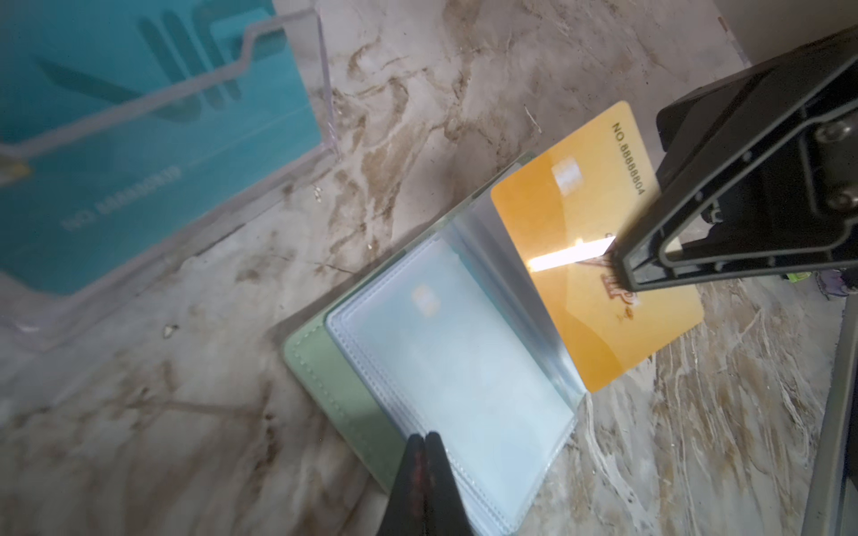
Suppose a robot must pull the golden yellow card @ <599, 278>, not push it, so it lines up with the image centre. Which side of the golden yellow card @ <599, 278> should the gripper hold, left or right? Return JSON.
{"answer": "left"}
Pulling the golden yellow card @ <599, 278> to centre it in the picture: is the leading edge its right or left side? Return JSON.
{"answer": "left"}
